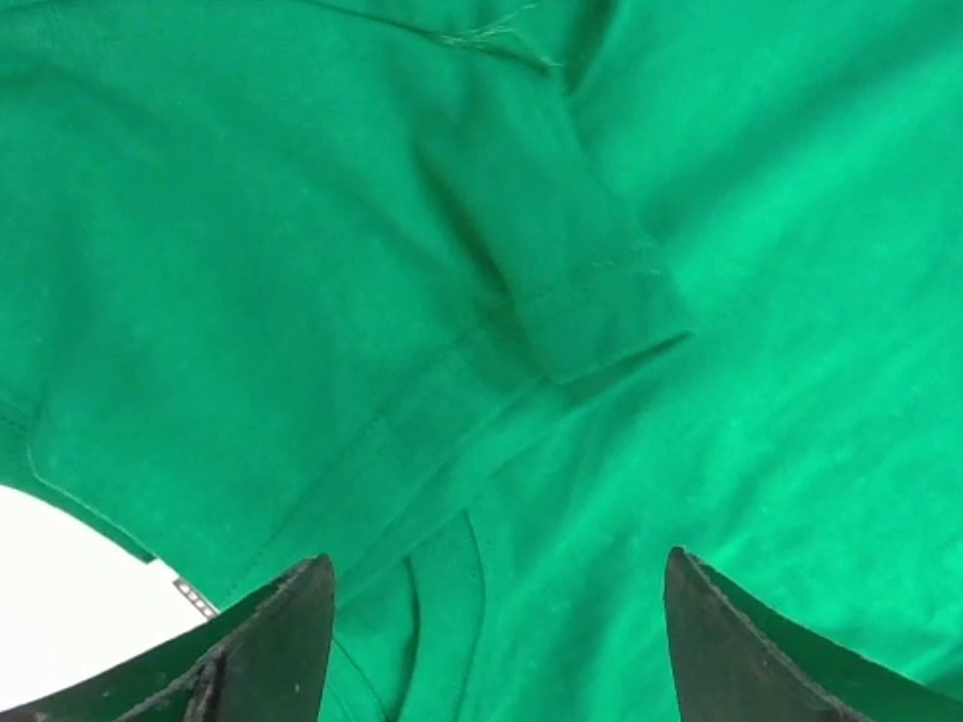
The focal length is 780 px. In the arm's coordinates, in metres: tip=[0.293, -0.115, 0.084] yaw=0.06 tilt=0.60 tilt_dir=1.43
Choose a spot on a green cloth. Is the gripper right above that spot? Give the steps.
Green cloth: pixel (482, 299)
Going straight down, the gripper lands at: (464, 470)
Gap right in the image ≈ 0.006 m
Gap up in the image ≈ 0.047 m
Image right, in the arm's axes = (cos(yaw), sin(yaw)) = (cos(0.06), sin(0.06)) = (0.998, 0.060)
Image up, in the arm's axes = (-sin(yaw), cos(yaw)) = (-0.060, 0.998)
Move = gap right * image right + gap up * image up = 0.006 * (0.998, 0.060) + 0.047 * (-0.060, 0.998) = (0.003, 0.047) m
Target = tip + move = (0.293, -0.115) + (0.003, 0.047) = (0.296, -0.068) m
Distance to move = sqrt(0.003^2 + 0.047^2) = 0.047 m
Lined up (within 0.02 m)? 0.047 >= 0.02, so no
